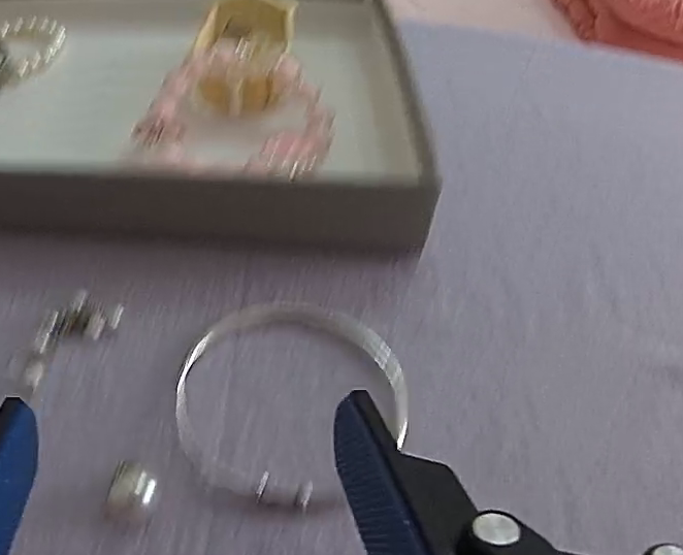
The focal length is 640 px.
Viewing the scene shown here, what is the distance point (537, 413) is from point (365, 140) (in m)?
0.15

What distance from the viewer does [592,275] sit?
25.0 cm

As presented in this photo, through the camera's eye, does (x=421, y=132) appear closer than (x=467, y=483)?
No

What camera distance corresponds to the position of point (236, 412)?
0.19 meters

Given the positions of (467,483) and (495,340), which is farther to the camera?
(495,340)

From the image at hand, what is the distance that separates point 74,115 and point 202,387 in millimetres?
169

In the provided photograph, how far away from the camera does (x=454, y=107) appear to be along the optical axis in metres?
0.33

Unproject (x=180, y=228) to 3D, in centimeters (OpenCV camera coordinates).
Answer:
(-5.8, -1.8, 22.4)

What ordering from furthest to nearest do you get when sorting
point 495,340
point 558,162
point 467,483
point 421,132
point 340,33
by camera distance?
point 340,33, point 558,162, point 421,132, point 495,340, point 467,483

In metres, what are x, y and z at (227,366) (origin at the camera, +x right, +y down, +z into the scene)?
(-0.036, 0.028, 0.199)

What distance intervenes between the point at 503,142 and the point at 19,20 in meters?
0.30

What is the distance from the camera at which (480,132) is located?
312mm

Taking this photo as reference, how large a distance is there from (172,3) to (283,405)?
0.910 feet

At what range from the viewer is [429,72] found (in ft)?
1.16

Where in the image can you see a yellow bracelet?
[251,22]

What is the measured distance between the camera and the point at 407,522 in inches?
3.30

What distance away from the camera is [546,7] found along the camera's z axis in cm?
127.3

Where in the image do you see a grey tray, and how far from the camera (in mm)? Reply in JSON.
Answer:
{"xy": [75, 197], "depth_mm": 210}

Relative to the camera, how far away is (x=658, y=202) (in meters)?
0.29

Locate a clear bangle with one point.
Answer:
(287, 409)
